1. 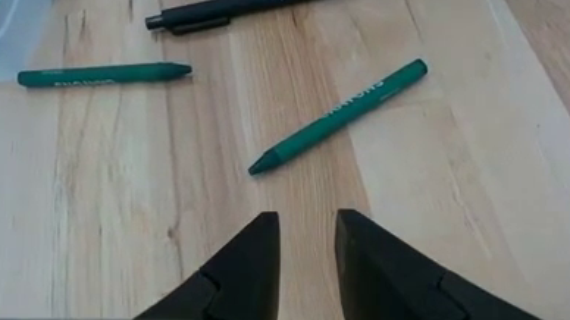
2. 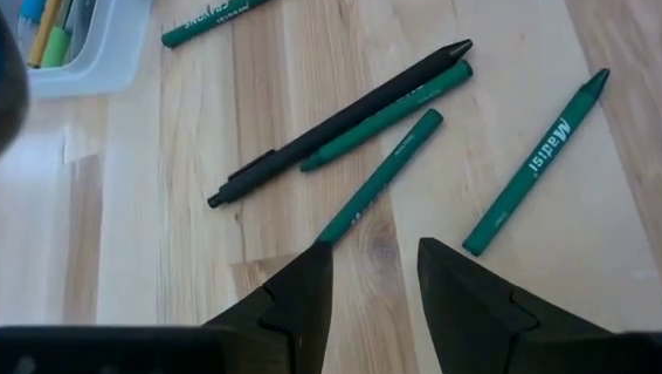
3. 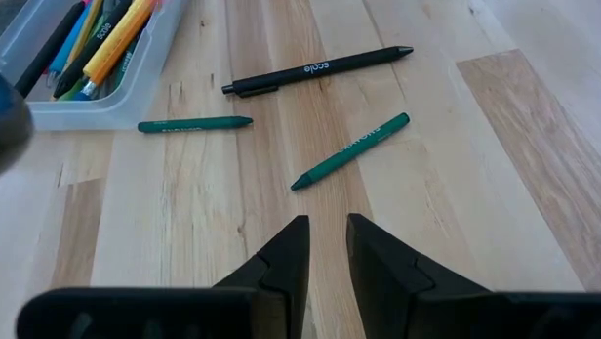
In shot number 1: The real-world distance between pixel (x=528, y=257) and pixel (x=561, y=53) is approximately 9.5 centimeters.
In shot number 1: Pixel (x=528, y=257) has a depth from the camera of 17.1 centimeters.
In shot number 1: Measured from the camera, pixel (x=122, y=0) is 25.5 centimeters away.
